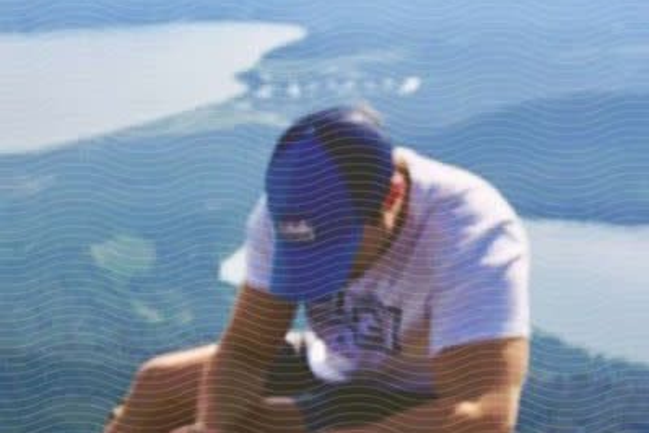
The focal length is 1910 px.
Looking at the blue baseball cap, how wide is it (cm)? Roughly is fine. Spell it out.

fifteen centimetres

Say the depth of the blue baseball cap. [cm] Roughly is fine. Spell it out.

two hundred forty-two centimetres

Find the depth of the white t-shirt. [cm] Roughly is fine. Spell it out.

two hundred forty-four centimetres

